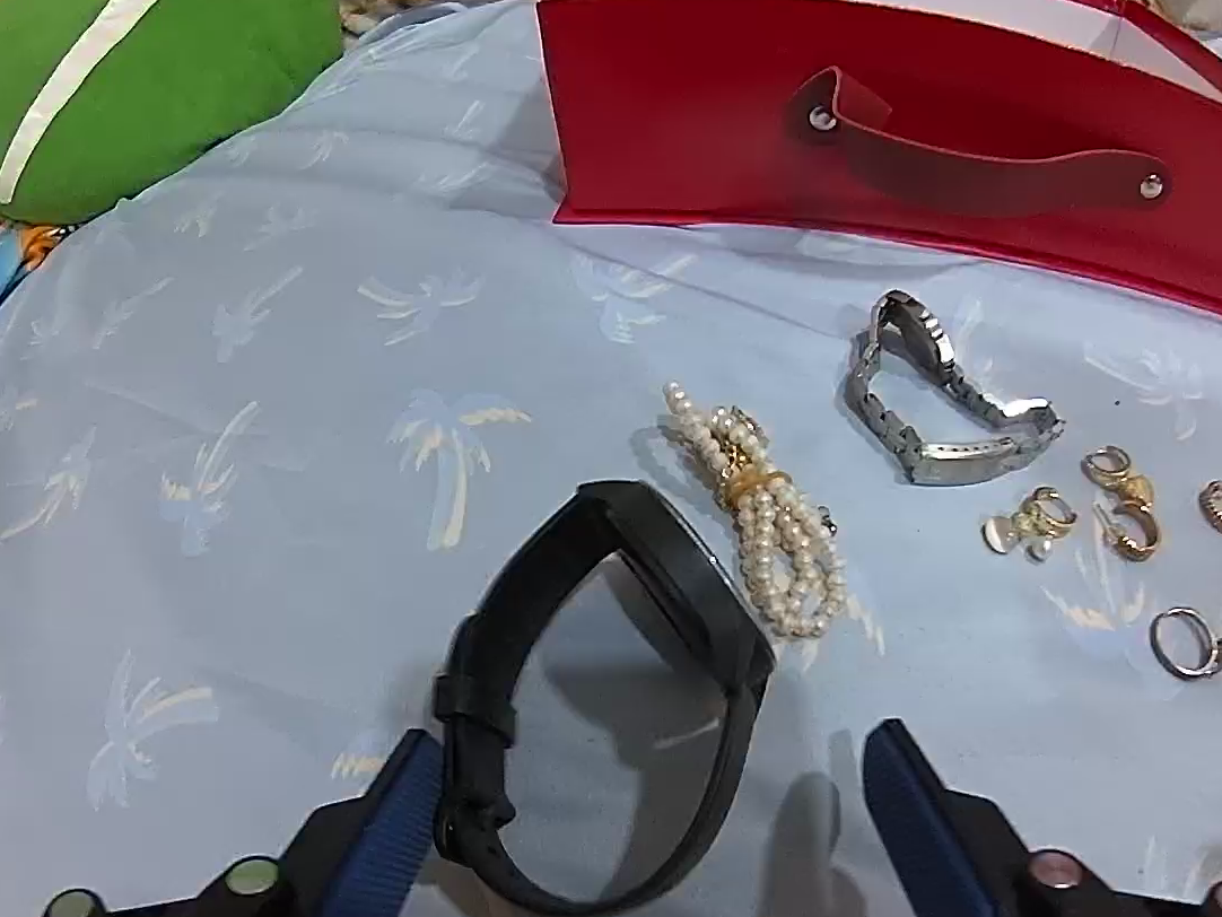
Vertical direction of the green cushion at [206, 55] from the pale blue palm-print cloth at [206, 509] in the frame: up
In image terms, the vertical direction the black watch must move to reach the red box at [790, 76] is up.
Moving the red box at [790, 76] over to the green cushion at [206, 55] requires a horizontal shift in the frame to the left.
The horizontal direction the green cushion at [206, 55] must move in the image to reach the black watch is right.
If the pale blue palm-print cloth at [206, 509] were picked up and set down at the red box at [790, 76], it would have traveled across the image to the right.
